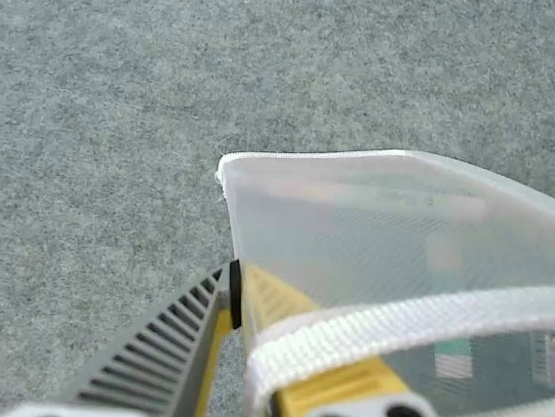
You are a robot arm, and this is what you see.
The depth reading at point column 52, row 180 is 27.3 centimeters.
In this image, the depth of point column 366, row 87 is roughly 30.3 centimeters.
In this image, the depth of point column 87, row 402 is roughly 7.6 centimeters.
